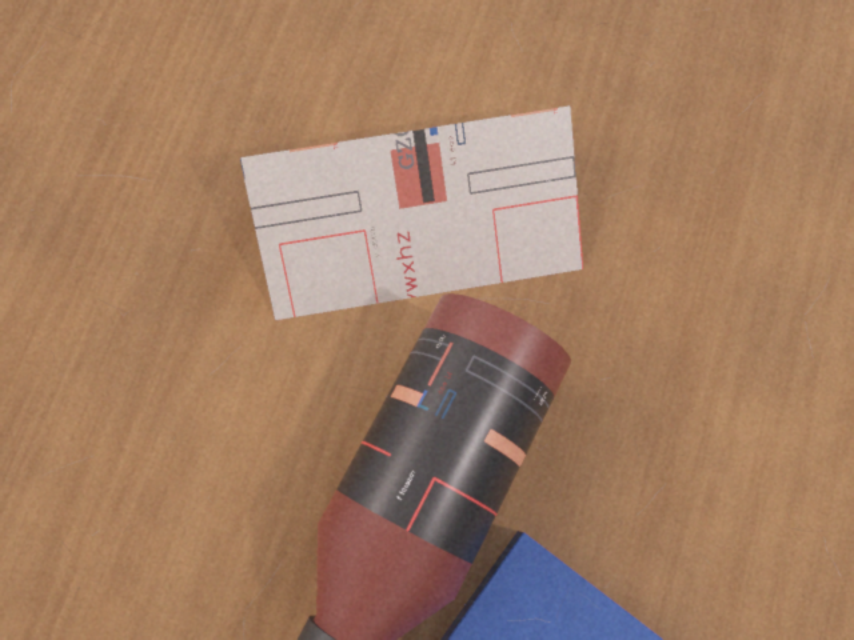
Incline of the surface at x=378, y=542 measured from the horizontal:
9°
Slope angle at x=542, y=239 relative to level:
32°
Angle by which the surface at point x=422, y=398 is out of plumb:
59°
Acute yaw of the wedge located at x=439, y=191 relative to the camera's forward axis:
80°
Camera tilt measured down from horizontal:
76°
